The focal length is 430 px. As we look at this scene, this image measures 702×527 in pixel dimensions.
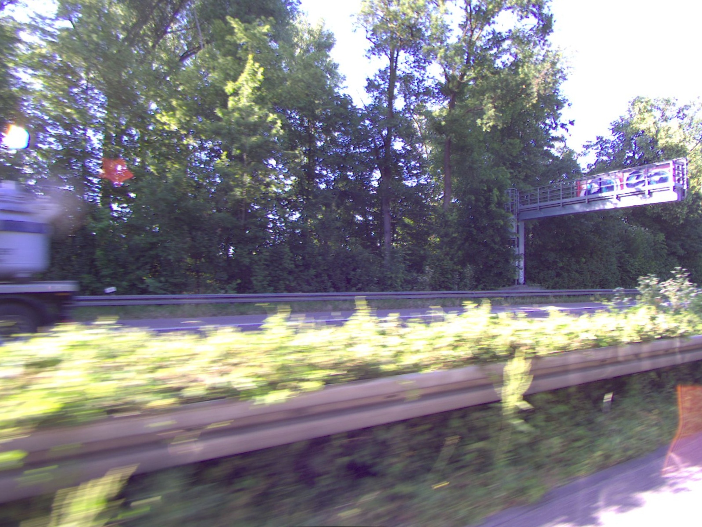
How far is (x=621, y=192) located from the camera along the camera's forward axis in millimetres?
23330

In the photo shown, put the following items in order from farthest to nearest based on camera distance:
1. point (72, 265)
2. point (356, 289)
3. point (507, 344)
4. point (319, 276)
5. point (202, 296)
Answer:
point (356, 289)
point (319, 276)
point (202, 296)
point (72, 265)
point (507, 344)

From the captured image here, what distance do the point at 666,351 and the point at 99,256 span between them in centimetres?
1010

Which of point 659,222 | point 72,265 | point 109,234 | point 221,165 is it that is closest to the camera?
point 72,265

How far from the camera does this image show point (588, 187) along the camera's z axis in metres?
25.6

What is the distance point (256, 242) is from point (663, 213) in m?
38.5

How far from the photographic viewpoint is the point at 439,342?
3314mm

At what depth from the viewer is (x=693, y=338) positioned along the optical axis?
5363 mm

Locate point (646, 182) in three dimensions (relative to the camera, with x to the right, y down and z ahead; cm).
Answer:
(1533, -405, 2284)

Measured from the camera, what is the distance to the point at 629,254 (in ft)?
120

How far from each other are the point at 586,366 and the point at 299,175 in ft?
71.3

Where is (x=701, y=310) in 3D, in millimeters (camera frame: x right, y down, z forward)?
(5304, 680, 6672)

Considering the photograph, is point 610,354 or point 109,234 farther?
point 109,234

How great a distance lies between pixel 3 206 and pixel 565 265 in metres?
32.5

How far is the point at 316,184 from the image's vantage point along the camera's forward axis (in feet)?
81.4

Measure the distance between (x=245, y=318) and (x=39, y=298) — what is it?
29.4 ft

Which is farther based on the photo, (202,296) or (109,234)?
(202,296)

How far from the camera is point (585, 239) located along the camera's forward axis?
110 feet

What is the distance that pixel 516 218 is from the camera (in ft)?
94.3

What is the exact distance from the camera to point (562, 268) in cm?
3185

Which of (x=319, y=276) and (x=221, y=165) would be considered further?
(x=319, y=276)

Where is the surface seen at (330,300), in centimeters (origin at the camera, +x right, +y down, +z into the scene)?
(-92, 152, 1868)

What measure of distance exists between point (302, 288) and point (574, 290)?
1837 centimetres
